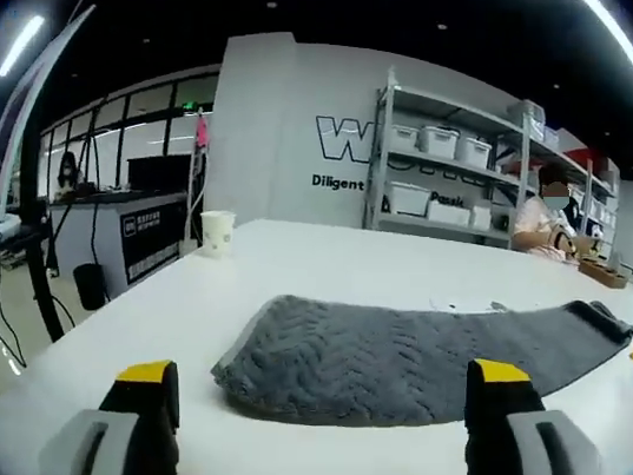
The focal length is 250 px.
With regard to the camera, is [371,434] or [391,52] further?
[391,52]

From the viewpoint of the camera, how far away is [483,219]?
2.175m

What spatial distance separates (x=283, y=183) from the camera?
8.265ft

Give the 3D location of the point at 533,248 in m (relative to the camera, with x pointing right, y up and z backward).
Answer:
(1.243, -0.032, -1.024)

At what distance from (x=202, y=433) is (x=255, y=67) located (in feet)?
9.289

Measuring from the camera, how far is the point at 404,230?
2487 mm

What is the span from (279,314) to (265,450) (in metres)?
0.145

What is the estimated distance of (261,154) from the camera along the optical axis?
7.649ft

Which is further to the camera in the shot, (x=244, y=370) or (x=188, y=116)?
(x=188, y=116)

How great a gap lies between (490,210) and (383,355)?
2967mm

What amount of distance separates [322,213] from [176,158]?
1.988m

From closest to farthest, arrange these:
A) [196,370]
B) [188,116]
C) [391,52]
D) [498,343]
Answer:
1. [196,370]
2. [498,343]
3. [391,52]
4. [188,116]

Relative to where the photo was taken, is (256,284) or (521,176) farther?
(521,176)

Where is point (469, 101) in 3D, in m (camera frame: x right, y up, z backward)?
(1.809, 1.667, -2.241)

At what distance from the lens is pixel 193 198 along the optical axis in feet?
7.510

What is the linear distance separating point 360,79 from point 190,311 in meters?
2.777

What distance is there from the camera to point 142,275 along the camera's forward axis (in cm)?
164.7

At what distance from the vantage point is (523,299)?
36.4 centimetres

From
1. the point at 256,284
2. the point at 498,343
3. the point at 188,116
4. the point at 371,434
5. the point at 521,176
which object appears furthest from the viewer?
the point at 188,116

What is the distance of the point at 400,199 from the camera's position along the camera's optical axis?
2161 mm

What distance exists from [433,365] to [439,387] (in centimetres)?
3.0

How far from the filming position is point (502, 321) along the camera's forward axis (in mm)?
272

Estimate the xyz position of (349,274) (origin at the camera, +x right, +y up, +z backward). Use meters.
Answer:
(0.060, -0.066, -0.447)
